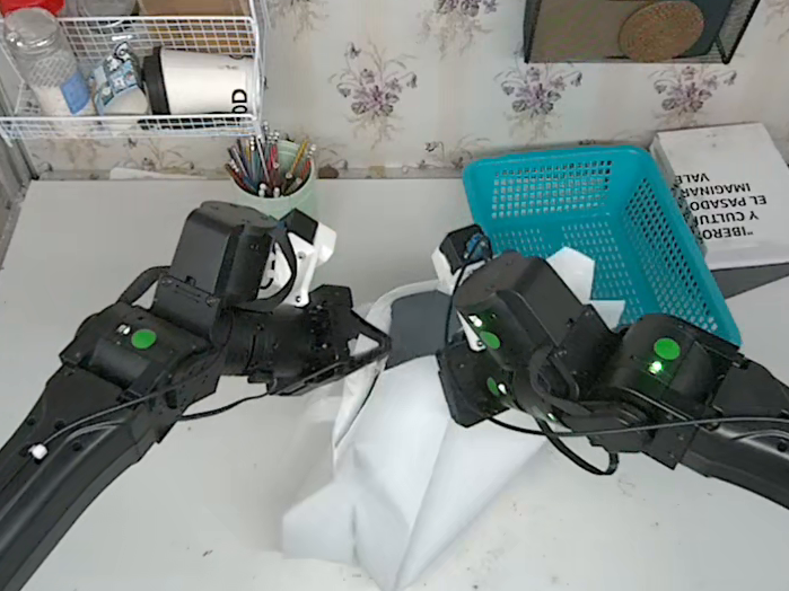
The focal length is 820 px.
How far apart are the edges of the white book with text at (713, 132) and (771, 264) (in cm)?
20.6
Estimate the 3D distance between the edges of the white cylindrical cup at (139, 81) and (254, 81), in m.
0.128
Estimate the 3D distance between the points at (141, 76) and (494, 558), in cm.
66.1
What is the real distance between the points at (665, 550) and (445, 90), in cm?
65.8
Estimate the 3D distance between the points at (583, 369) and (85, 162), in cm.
96.0
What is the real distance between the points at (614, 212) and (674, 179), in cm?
9.6
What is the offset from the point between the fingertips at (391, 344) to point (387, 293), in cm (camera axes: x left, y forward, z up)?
0.3, 1.6, 4.4
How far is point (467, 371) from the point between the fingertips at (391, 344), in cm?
10.7
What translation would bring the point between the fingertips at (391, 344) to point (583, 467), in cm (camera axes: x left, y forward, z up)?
-13.7, -13.5, -7.2
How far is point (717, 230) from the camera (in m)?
1.054
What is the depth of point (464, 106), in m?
1.191
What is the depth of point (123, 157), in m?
1.249
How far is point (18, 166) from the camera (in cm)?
122.1
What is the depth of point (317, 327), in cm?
64.6
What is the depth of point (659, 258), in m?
1.074
